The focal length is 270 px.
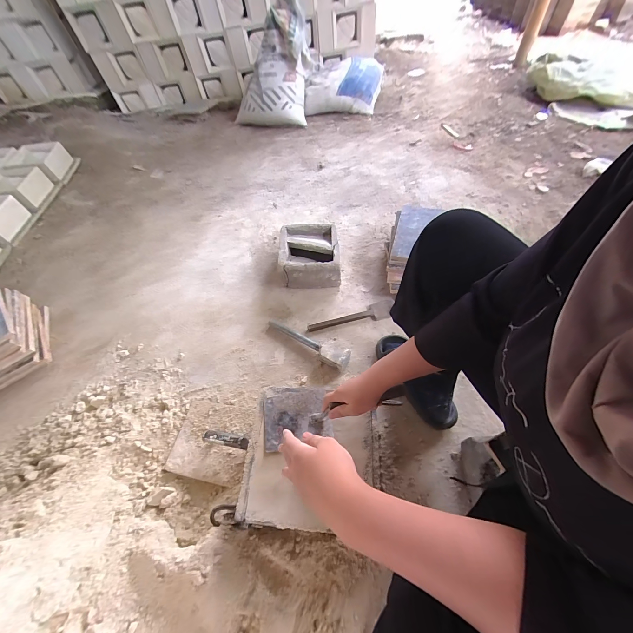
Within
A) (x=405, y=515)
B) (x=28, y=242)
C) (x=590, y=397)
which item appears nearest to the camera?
(x=590, y=397)

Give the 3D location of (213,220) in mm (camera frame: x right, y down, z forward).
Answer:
(-410, -381, 1089)

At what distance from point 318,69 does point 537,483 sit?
2415 millimetres

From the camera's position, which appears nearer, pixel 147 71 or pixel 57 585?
pixel 57 585

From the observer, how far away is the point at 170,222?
1120mm

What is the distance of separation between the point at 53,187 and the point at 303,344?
142.5 centimetres

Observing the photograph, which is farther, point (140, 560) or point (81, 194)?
point (81, 194)

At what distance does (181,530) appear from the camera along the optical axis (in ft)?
1.834

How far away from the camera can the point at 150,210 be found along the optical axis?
1.184 m

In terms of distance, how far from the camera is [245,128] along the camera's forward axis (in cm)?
157.2

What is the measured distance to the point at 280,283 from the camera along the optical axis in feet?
2.953

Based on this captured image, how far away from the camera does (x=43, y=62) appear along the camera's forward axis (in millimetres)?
1471

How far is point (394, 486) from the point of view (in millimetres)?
582

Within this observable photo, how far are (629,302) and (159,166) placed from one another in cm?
169.4

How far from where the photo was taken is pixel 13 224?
1106mm

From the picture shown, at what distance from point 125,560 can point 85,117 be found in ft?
7.114

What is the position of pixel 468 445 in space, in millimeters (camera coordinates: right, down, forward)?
(320, 272, 580)

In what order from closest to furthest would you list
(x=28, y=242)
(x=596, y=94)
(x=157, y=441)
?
1. (x=157, y=441)
2. (x=28, y=242)
3. (x=596, y=94)

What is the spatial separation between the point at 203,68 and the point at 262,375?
5.725 ft

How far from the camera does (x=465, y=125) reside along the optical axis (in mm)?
1605

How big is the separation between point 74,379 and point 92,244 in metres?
0.586

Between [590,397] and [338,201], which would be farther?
[338,201]

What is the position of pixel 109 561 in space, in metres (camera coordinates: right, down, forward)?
(-0.374, 0.443, 0.497)
